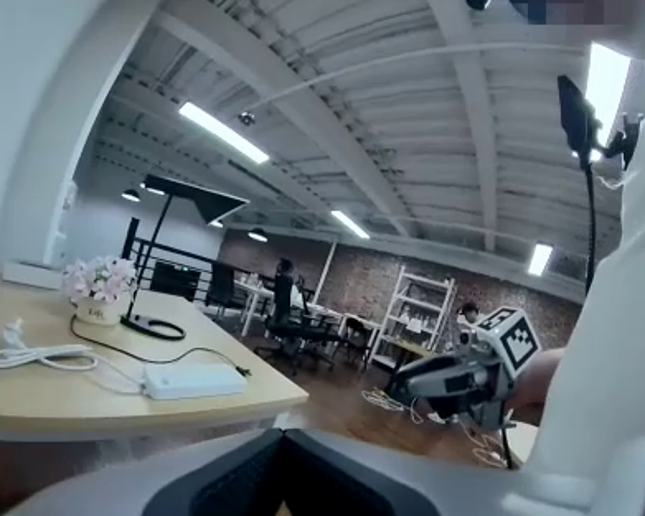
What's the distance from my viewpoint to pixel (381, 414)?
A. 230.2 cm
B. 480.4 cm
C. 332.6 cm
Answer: A
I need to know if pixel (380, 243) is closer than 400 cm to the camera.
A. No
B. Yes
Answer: A
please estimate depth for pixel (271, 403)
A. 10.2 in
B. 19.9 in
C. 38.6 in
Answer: B
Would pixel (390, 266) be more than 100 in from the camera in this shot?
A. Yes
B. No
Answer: A
